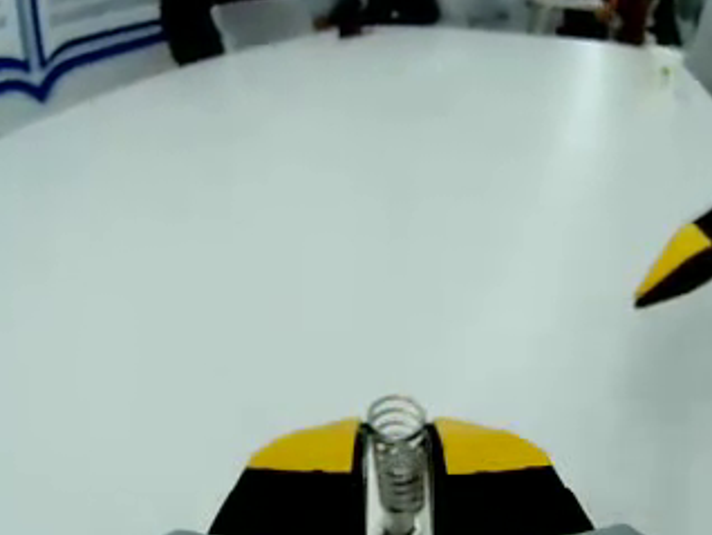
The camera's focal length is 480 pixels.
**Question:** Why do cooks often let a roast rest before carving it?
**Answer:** Resting helps the meat hold on to more of its juices when it is cut.

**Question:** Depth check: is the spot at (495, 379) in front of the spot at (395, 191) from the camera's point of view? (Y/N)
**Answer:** Y

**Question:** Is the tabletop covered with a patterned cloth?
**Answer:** No, the tabletop is plain white and bare.

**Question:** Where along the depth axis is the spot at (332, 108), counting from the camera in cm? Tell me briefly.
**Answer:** The spot at (332, 108) appears at a camera distance of 63.6 centimetres.

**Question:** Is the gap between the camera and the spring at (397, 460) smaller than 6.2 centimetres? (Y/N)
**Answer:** N

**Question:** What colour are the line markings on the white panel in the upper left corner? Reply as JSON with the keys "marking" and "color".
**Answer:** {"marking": "lines", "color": "blue"}

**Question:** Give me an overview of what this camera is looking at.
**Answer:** The camera looks across a large, mostly empty white table with a curved edge. At the bottom, yellow and black gripper fingers are closed around a metal spring, and another yellow and black tip pokes in from the right. Past the table's far edge there are some blurry dark shapes and a white panel with blue lines.

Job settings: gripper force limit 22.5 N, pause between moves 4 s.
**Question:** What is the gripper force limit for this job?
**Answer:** 22.5 N

